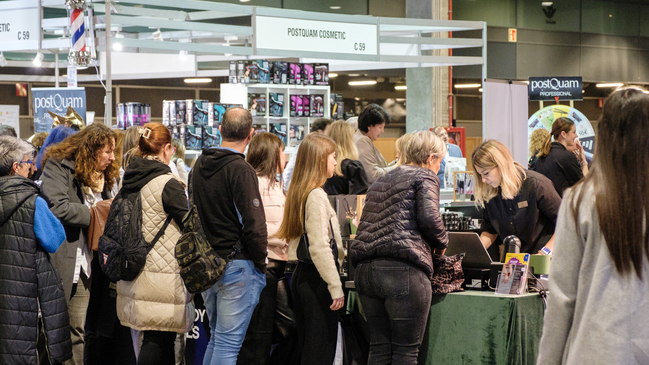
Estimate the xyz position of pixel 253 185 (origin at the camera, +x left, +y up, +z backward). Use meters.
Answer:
(0.35, -0.02, -3.74)

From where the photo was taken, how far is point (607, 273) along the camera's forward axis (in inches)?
81.0

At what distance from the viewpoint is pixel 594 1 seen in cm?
1784

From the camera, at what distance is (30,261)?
12.1ft

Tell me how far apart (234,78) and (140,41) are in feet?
5.71

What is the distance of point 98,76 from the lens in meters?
6.99

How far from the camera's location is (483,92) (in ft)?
29.6

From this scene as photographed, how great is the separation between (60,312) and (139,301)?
44cm

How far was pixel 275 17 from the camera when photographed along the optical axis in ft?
23.4

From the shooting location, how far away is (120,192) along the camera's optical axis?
12.6 ft

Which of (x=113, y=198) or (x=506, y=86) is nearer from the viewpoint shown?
(x=113, y=198)

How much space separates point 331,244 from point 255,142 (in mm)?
755

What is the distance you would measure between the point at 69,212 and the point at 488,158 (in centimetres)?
226

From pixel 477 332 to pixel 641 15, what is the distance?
17149mm

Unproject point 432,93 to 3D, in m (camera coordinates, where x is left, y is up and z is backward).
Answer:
(-1.78, 1.45, -12.46)

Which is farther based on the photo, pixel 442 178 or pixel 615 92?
pixel 442 178

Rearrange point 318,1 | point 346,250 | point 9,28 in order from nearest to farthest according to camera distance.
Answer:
point 346,250
point 9,28
point 318,1

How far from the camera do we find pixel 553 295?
217 centimetres

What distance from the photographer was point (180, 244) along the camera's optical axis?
3656 mm

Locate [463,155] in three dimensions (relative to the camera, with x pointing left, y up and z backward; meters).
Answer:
(-1.92, 0.38, -10.54)

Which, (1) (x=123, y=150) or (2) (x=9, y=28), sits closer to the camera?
(1) (x=123, y=150)

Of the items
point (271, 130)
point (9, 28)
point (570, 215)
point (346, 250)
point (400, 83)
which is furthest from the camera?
point (400, 83)

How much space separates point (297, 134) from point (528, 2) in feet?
34.9
